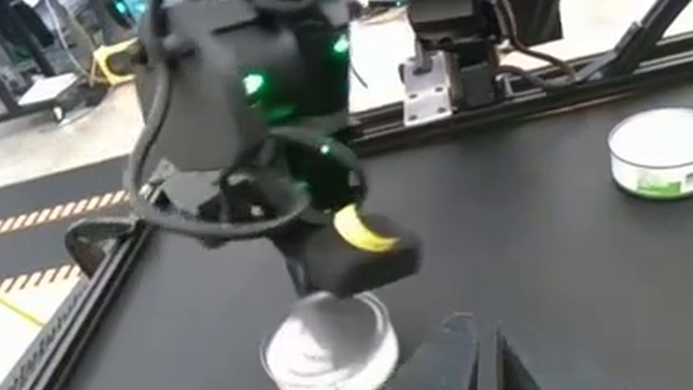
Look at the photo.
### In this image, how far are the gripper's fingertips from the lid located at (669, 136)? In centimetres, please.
The lid located at (669, 136) is 41.7 cm away.

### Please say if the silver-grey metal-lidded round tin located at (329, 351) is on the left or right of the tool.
Should be left.

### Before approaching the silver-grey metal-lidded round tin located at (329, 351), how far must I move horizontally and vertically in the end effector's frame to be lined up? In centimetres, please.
You'd move 7.6 cm to the left and 14.0 cm down.

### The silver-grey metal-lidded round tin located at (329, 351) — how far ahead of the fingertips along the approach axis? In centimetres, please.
Still 24.0 cm.

